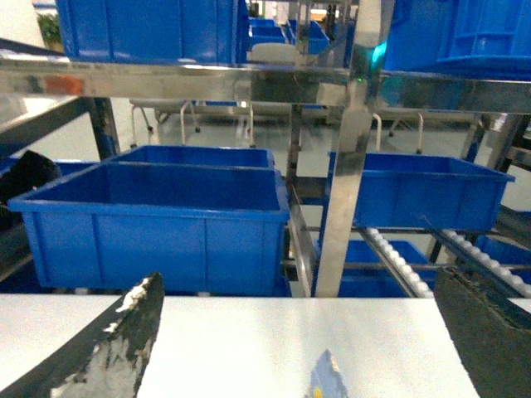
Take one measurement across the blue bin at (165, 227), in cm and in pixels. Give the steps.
Physical size: about 44.0 cm
Edge pixels: (25, 222), (283, 232)
Size in pixels = sqrt((283 - 25)^2 + (232 - 222)^2) = 258 px
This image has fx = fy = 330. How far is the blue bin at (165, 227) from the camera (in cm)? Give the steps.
Distance from the camera = focal length * physical size / size in pixels = 330 * 44.0 / 258 = 56.3 cm
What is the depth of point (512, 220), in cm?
98.3
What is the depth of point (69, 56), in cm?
60.3
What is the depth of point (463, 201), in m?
0.952
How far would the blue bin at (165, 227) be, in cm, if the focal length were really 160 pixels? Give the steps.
Distance from the camera = focal length * physical size / size in pixels = 160 * 44.0 / 258 = 27.3 cm
